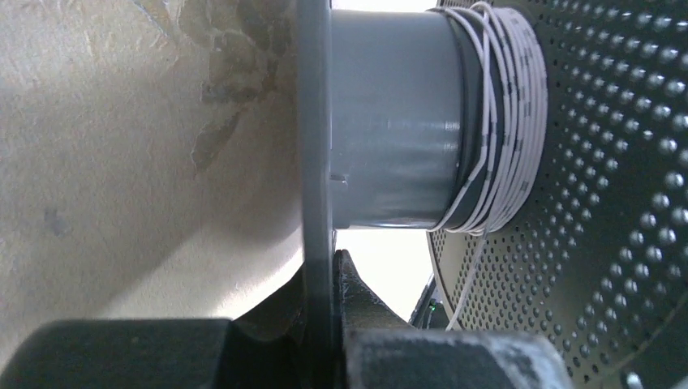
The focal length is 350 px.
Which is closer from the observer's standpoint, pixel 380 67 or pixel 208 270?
pixel 380 67

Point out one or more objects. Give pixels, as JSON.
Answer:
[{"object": "pale thin cable", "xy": [507, 121]}]

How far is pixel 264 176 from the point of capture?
7.34 inches

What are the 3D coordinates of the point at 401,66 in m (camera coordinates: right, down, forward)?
(0.014, -0.036, 0.096)

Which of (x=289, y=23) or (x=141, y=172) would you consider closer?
(x=141, y=172)

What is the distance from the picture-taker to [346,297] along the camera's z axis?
0.298 feet

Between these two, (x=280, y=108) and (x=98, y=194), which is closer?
(x=98, y=194)

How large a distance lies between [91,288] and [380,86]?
0.383ft

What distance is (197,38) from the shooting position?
138 millimetres

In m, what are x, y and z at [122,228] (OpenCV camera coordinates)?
(-0.081, 0.011, 0.123)

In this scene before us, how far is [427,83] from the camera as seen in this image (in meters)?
0.097

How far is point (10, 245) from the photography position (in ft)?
0.317

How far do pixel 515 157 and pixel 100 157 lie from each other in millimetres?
131

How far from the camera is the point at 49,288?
0.107m

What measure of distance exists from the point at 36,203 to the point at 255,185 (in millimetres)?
92

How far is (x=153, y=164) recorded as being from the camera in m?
0.130

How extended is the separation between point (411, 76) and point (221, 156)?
0.324 feet

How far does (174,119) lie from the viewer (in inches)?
5.31
